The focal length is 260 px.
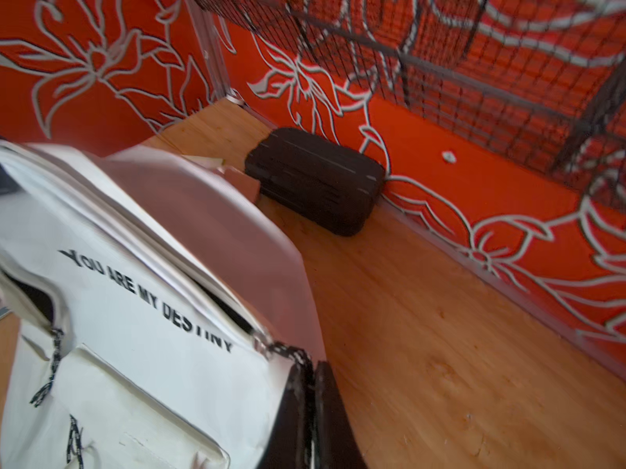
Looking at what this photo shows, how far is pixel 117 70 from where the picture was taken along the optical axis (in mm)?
560

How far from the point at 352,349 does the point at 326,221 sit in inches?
7.57

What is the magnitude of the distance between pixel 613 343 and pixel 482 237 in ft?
0.671

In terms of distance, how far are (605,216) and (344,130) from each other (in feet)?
1.238

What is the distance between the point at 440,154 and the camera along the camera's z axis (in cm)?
39.3

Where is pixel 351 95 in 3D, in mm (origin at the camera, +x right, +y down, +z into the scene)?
(66, -224, 446)

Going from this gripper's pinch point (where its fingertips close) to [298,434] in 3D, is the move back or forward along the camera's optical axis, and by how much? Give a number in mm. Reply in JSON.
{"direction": "back", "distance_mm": 31}

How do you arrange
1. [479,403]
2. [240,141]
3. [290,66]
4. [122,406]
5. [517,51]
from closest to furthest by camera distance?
[122,406] → [517,51] → [479,403] → [290,66] → [240,141]

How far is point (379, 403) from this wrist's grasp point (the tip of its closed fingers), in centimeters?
30.6

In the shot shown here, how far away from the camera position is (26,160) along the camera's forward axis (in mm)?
123

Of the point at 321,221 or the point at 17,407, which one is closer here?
the point at 17,407

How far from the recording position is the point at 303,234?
47.9 cm

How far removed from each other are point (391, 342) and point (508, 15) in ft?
1.232

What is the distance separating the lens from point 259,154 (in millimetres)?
490

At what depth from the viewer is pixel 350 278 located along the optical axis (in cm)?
43.3

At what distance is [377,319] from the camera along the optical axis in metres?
0.399

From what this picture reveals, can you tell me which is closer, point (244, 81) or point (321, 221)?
point (321, 221)

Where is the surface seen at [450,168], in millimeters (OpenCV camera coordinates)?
(206, -94, 394)

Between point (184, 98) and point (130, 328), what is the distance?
26.65 inches

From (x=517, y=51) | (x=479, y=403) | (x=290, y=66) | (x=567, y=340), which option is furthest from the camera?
(x=290, y=66)

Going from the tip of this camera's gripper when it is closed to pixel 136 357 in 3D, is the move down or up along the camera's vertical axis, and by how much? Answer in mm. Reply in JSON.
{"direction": "down", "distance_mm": 43}

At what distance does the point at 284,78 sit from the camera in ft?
1.788

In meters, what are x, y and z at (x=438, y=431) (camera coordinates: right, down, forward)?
(0.152, 0.225, 0.329)

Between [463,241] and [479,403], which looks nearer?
[479,403]

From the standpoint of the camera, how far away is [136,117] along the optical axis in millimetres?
635

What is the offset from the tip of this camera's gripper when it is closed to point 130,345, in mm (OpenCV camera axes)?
(-138, 32, 107)

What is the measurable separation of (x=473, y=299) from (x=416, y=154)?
0.755 feet
